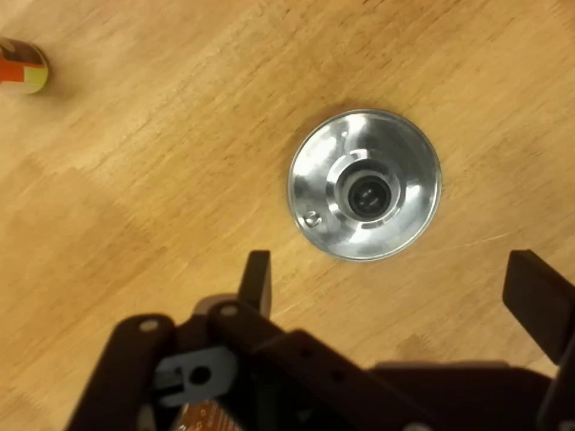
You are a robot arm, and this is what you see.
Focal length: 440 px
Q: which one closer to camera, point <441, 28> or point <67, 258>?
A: Point <441, 28>
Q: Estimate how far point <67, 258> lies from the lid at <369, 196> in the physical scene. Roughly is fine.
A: Around 196 mm
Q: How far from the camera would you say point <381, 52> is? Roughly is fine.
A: Around 257 mm
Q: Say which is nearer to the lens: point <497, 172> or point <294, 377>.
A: Point <294, 377>
